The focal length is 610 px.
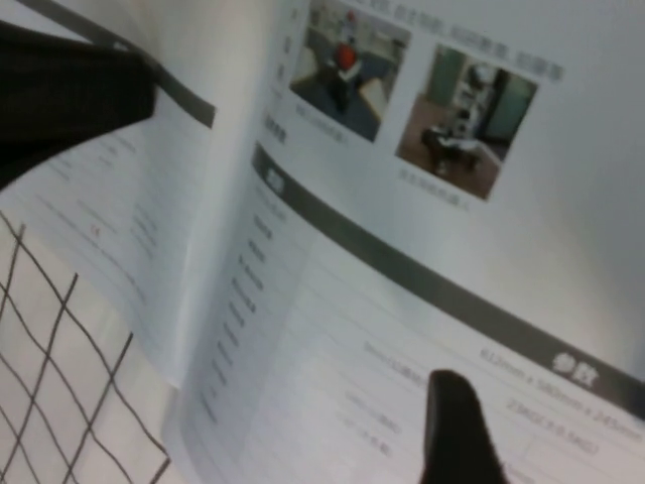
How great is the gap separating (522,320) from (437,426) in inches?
2.24

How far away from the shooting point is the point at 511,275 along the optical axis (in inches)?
5.63

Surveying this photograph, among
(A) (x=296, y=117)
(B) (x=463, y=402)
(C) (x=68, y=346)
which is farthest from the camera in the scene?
(C) (x=68, y=346)

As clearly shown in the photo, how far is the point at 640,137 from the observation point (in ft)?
0.409

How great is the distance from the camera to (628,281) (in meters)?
0.130

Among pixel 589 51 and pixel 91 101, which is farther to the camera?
pixel 91 101

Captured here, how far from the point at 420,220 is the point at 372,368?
0.148 ft

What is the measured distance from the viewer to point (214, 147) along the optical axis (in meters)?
0.207

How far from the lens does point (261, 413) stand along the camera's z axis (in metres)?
0.202

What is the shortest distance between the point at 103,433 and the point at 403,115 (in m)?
0.232

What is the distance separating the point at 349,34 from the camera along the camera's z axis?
15.8 centimetres

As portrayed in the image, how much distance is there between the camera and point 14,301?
0.338m

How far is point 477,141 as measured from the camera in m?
0.142

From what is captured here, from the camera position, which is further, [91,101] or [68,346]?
[68,346]

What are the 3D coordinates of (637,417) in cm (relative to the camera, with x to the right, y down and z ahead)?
(6.8, 3.5, 13.2)

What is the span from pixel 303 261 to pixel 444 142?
0.184ft

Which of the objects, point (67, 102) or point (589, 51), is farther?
point (67, 102)

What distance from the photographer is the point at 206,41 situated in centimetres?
19.9

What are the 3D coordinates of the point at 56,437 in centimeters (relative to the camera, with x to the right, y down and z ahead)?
(-14.2, 9.8, 33.3)

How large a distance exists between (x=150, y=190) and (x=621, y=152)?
0.167 meters

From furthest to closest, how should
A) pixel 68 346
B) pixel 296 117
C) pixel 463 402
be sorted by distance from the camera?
pixel 68 346 → pixel 296 117 → pixel 463 402

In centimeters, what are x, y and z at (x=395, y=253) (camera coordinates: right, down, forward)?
(2.0, 0.0, 16.0)

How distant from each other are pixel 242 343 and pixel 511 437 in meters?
0.092
